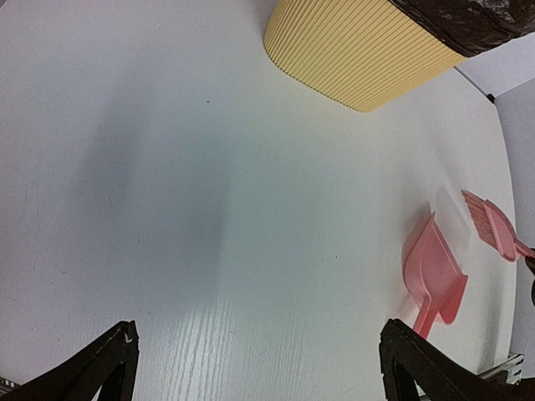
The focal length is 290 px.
Sideways adjustment for the pink dustpan near column 435, row 281? right by 26.4 cm
What distance separates the pink dustpan near column 435, row 281 from the camera? 35.7 cm
Where's the pink brush near column 495, row 229 relative to the claw, left or right? right
Tell me the along-axis distance from the gripper's tips to the pink brush near column 495, row 229. 19.9 cm
